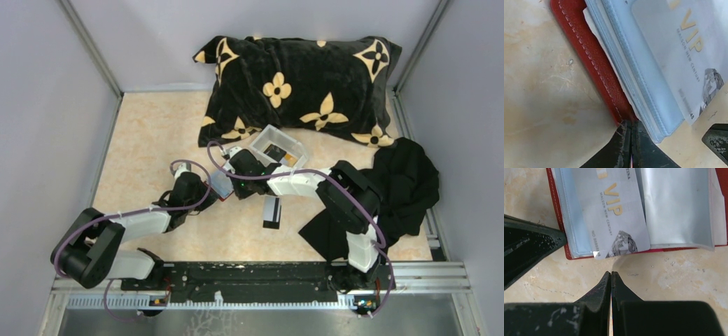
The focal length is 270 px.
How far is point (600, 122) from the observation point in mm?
146

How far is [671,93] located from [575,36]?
0.06 m

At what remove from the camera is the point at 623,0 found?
0.403 ft

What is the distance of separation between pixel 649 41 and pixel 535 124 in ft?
0.23

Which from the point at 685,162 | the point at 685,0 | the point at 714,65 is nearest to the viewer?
the point at 685,0

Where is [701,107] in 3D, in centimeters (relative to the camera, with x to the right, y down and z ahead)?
(5.6, 1.5, 16.9)

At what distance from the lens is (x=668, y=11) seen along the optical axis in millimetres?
140

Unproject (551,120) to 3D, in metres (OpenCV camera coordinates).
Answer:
(-0.031, 0.018, 0.131)

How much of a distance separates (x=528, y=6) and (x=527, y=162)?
71mm

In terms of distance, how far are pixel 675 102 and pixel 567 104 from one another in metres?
0.06

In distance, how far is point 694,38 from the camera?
15.4 cm

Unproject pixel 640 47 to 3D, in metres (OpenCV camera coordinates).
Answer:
(0.012, -0.018, 0.133)

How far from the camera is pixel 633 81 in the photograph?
13.7 centimetres

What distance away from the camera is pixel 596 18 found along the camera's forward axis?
122 mm

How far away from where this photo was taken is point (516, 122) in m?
0.12

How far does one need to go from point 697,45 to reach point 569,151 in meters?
0.09

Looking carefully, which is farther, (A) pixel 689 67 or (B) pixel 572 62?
(A) pixel 689 67

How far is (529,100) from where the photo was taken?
0.405 feet

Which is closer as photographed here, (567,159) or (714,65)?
(567,159)

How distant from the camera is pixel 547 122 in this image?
0.13 m

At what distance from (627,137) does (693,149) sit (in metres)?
0.10

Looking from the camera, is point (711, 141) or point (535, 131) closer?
point (535, 131)

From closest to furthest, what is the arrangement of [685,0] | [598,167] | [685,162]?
[598,167] → [685,0] → [685,162]
